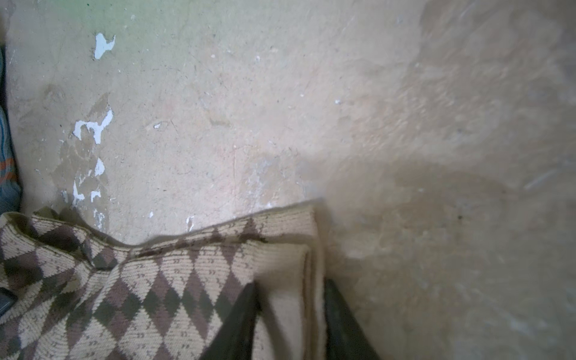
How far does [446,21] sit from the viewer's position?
80mm

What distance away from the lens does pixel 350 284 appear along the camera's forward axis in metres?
0.094

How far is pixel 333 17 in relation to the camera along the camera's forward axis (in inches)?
3.82

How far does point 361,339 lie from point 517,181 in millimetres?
75

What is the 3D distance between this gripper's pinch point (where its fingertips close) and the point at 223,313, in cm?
4.0

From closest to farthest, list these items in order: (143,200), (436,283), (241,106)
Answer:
(436,283), (241,106), (143,200)

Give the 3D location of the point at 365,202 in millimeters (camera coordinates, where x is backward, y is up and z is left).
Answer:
(-91, -10, -36)

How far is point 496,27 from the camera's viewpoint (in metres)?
0.074

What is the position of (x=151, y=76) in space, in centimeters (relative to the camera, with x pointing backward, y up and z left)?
(-14.7, 7.0, 9.8)

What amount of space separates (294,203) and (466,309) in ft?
0.257

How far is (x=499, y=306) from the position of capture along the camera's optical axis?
0.242 ft

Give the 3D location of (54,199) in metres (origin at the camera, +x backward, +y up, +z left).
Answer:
(-0.203, -0.019, 0.234)

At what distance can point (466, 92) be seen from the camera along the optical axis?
0.254 feet

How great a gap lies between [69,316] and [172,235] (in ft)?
0.335

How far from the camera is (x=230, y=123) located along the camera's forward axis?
12.0 centimetres

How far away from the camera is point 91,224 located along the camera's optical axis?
177 millimetres

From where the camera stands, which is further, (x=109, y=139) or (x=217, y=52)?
(x=109, y=139)

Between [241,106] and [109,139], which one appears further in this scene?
[109,139]

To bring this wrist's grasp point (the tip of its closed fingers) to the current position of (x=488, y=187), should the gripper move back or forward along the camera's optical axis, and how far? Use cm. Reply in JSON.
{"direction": "back", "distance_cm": 2.0}

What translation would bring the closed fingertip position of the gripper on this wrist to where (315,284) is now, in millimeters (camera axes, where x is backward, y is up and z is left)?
(2, 6, -13)

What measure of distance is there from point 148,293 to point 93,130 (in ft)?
0.470

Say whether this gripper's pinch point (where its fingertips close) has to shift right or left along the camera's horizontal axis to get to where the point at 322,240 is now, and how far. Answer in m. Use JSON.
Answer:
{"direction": "right", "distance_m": 0.017}

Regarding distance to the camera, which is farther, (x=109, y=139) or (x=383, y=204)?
(x=109, y=139)

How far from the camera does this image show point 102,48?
17.2cm

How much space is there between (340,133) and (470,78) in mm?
51

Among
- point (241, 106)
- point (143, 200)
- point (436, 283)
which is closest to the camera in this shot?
point (436, 283)
